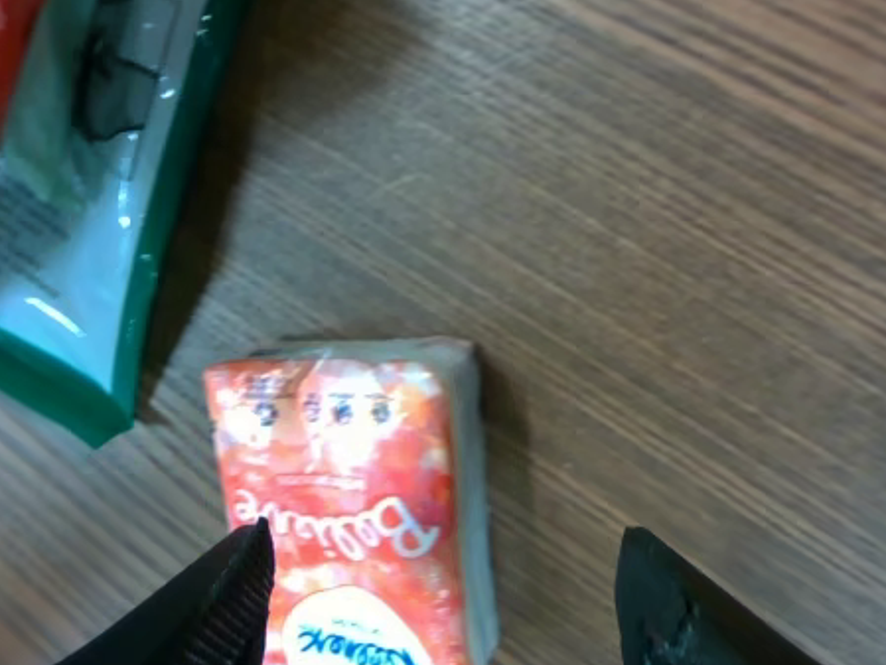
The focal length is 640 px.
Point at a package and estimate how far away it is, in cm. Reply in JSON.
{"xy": [346, 419], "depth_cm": 12.0}
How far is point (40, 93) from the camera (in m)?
0.129
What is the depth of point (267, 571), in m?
0.093
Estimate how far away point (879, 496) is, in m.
0.118
